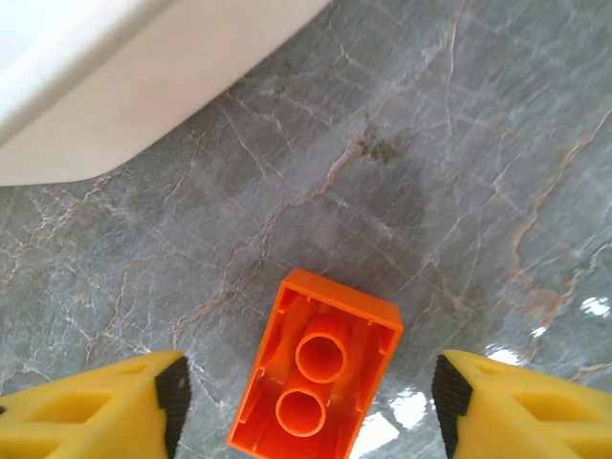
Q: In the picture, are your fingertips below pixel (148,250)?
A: Yes.
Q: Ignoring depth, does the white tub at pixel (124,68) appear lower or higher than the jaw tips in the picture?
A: Higher.
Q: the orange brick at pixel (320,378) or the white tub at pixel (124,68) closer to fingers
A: The orange brick.
